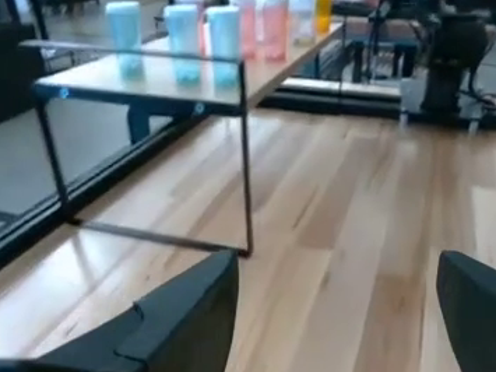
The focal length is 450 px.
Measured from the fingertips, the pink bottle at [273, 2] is 39.7 cm away.
